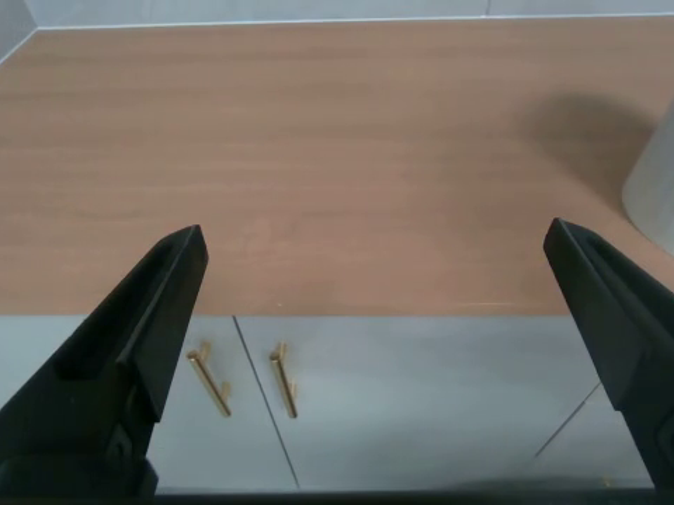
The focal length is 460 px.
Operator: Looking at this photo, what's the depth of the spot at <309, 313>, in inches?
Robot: 15.4 in.
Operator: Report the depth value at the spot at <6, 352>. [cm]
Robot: 47.9 cm.
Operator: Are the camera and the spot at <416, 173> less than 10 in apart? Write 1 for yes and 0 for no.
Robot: 0
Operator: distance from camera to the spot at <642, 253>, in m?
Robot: 0.428 m.
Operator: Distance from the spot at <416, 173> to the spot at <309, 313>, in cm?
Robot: 21.9 cm.
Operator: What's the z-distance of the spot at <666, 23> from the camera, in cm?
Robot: 76.0 cm.
